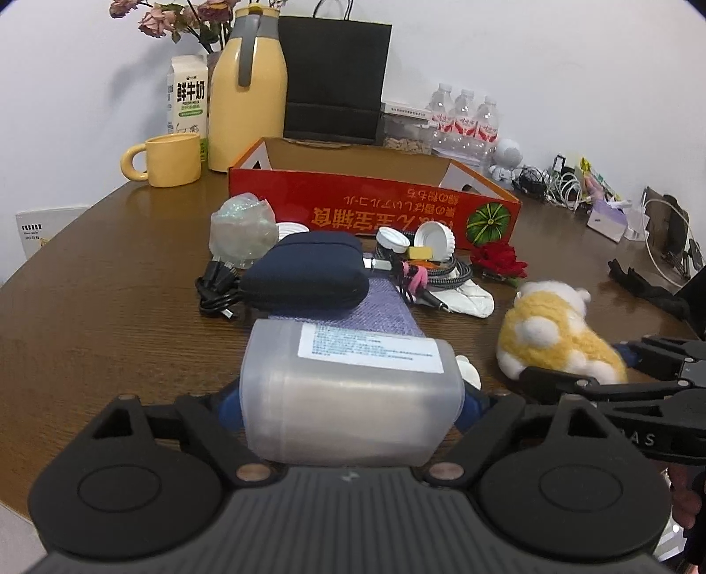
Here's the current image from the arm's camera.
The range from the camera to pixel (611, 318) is 29.9 centimeters.
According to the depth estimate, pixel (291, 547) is 4.0 centimeters from the camera.
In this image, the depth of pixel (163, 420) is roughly 8.2 centimeters.
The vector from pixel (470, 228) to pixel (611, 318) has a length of 20.8 centimeters.
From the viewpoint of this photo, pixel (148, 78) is 58.1 centimeters away.
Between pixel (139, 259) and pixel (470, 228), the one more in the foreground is pixel (139, 259).
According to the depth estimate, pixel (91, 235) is 30.0 centimeters from the camera.
